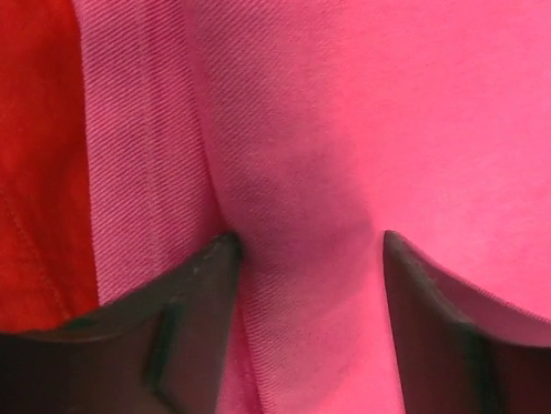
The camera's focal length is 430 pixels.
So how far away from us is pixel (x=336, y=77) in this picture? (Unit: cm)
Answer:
approx. 13.1 centimeters
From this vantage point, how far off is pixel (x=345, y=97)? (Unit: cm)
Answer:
approx. 13.3 centimeters
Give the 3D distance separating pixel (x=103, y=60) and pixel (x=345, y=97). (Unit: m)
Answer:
approx. 0.073 meters
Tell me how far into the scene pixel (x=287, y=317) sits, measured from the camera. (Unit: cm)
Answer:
approx. 14.6 centimeters
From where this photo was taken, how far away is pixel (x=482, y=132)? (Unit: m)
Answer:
approx. 0.157 meters
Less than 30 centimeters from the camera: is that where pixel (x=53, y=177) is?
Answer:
yes
